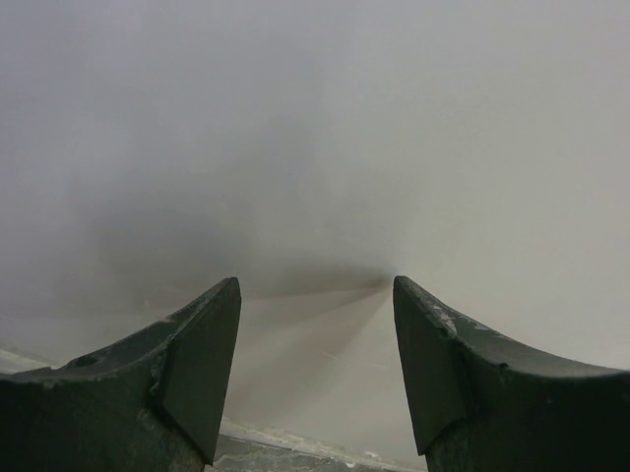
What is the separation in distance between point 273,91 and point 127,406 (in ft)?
0.26

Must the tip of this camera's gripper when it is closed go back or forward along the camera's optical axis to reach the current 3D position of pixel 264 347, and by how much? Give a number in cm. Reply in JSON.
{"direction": "forward", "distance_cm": 4.6}

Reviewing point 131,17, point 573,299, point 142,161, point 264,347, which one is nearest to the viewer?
point 131,17

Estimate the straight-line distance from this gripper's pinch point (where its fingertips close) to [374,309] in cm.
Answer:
3.4

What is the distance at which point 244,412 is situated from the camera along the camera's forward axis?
0.26 metres

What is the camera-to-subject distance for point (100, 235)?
0.14 meters

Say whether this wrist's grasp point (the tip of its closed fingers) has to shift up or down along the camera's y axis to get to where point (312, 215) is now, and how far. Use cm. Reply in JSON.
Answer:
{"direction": "up", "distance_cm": 2.6}

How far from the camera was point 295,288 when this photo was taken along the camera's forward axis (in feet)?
0.52

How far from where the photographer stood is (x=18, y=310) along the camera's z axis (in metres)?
0.18

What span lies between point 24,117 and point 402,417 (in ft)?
0.84

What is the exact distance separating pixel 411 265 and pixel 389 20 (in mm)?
86

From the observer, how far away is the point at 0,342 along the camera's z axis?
0.669 feet

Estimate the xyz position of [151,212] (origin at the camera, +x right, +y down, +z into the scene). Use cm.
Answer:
(-5.9, -0.8, 13.2)

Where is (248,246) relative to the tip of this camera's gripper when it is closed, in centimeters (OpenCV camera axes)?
(-2.4, -1.5, -0.7)

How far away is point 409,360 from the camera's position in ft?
0.40

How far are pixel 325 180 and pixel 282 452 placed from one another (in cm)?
25.9

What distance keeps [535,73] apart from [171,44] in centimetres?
9.0

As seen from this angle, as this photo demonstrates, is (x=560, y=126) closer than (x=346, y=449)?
Yes

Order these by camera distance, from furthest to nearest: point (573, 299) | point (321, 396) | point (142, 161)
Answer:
point (321, 396), point (573, 299), point (142, 161)

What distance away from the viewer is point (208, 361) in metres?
0.10

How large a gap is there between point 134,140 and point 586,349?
21.5 cm

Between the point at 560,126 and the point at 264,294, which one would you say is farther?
the point at 264,294

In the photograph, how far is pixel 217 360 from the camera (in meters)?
0.11

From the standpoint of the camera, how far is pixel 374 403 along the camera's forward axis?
0.800 feet

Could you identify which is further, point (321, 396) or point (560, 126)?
point (321, 396)

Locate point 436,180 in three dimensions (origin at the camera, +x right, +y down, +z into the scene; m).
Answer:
(0.035, -0.017, 0.118)

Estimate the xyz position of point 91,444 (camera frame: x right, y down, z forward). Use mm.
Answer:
(-34, 31, 55)
